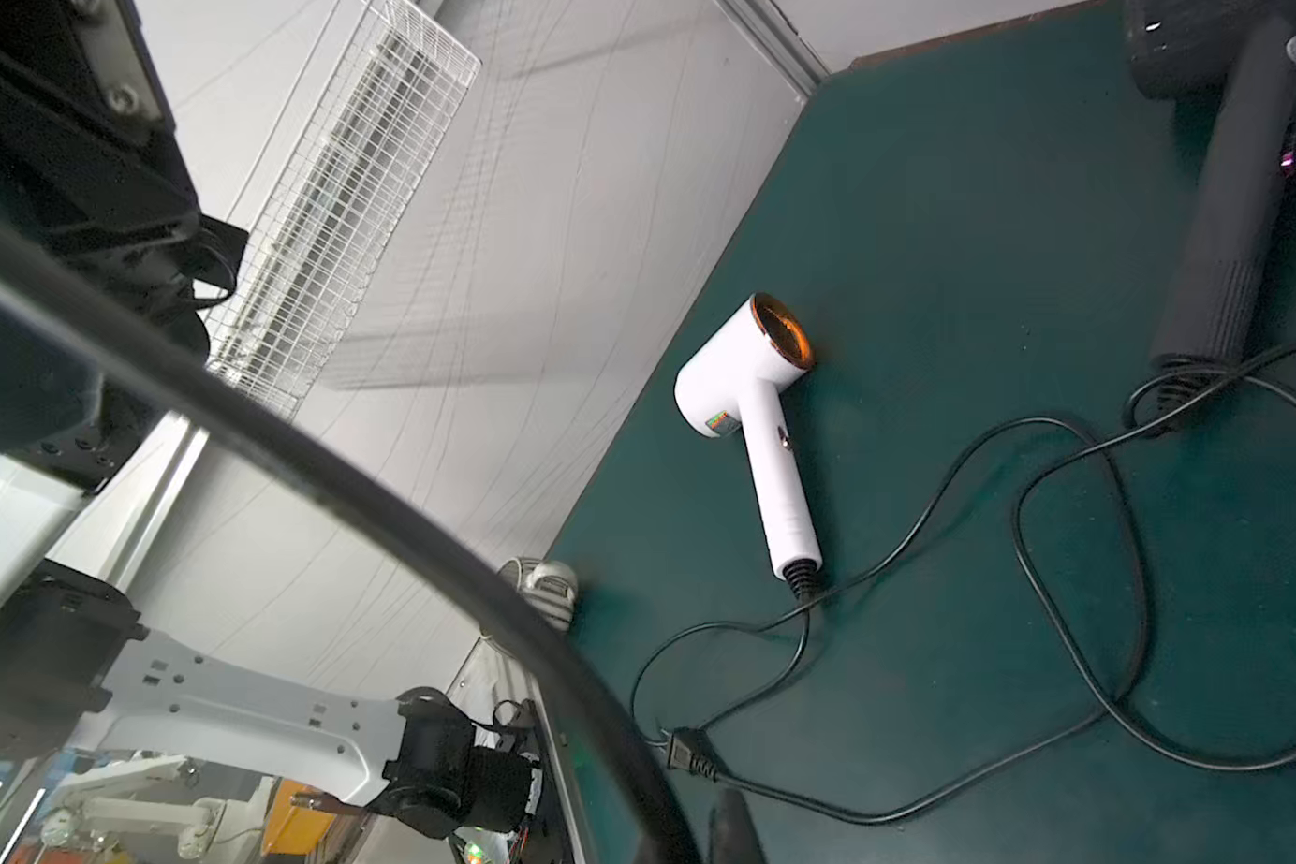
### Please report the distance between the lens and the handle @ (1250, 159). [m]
0.301m

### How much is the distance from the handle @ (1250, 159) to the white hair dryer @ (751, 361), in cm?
31.5cm

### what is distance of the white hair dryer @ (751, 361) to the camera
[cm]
52.4cm

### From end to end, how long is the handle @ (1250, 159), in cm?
17.0cm

